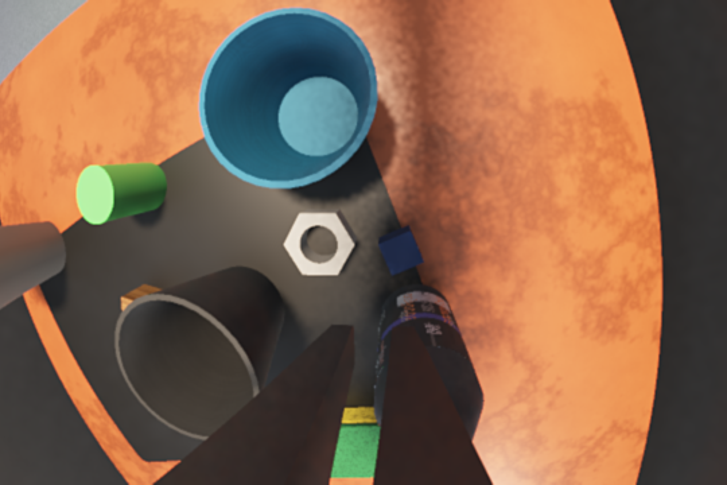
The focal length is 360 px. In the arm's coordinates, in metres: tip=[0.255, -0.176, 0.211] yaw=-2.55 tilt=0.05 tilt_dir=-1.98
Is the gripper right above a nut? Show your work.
Nut: pixel (307, 253)
Going straight down, the gripper lands at: (382, 249)
Gap right in the picture: about -0.048 m
Gap up in the picture: about 0.001 m
Picture right, in the arm's axes = (cos(yaw), sin(yaw)) = (cos(-2.55), sin(-2.55)) = (-0.830, -0.558)
Picture up, in the arm's axes = (-sin(yaw), cos(yaw)) = (0.558, -0.830)
Move = gap right * picture right + gap up * picture up = -0.048 * (-0.830, -0.558) + 0.001 * (0.558, -0.830) = (0.040, 0.026) m
Goal = tip + move = (0.255, -0.176) + (0.040, 0.026) = (0.295, -0.150) m
Length of the move = sqrt(0.040^2 + 0.026^2) = 0.048 m
Lined up (within 0.02 m)? 0.048 >= 0.02, so no
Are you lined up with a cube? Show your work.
Cube: pixel (400, 249)
Going straight down, the gripper lands at: (382, 249)
Gap right in the picture: about 0.011 m
Gap up in the picture: about 0.006 m
Picture right, in the arm's axes = (cos(yaw), sin(yaw)) = (cos(-2.55), sin(-2.55)) = (-0.830, -0.558)
Picture up, in the arm's axes = (-sin(yaw), cos(yaw)) = (0.558, -0.830)
Move = gap right * picture right + gap up * picture up = 0.011 * (-0.830, -0.558) + 0.006 * (0.558, -0.830) = (-0.006, -0.011) m
Goal = tip + move = (0.255, -0.176) + (-0.006, -0.011) = (0.249, -0.187) m
Length of the move = sqrt((-0.006)^2 + (-0.011)^2) = 0.013 m
Lined up (within 0.02 m)? 0.013 < 0.02, so yes
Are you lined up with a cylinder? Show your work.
Cylinder: pixel (120, 190)
Going straight down, the gripper lands at: (382, 249)
Gap right in the picture: about -0.160 m
Gap up in the picture: about 0.051 m
Picture right, in the arm's axes = (cos(yaw), sin(yaw)) = (cos(-2.55), sin(-2.55)) = (-0.830, -0.558)
Picture up, in the arm's axes = (-sin(yaw), cos(yaw)) = (0.558, -0.830)
Move = gap right * picture right + gap up * picture up = -0.160 * (-0.830, -0.558) + 0.051 * (0.558, -0.830) = (0.161, 0.047) m
Goal = tip + move = (0.255, -0.176) + (0.161, 0.047) = (0.416, -0.129) m
Length of the move = sqrt(0.161^2 + 0.047^2) = 0.168 m
Lined up (within 0.02 m)? 0.168 >= 0.02, so no
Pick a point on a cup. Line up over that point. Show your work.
Cup: pixel (288, 97)
Going straight down, the gripper lands at: (382, 249)
Gap right in the picture: about -0.060 m
Gap up in the picture: about 0.103 m
Picture right, in the arm's axes = (cos(yaw), sin(yaw)) = (cos(-2.55), sin(-2.55)) = (-0.830, -0.558)
Picture up, in the arm's axes = (-sin(yaw), cos(yaw)) = (0.558, -0.830)
Move = gap right * picture right + gap up * picture up = -0.060 * (-0.830, -0.558) + 0.103 * (0.558, -0.830) = (0.107, -0.052) m
Goal = tip + move = (0.255, -0.176) + (0.107, -0.052) = (0.362, -0.228) m
Length of the move = sqrt(0.107^2 + (-0.052)^2) = 0.119 m
Already lined up (within 0.02 m)? 0.119 >= 0.02, so no
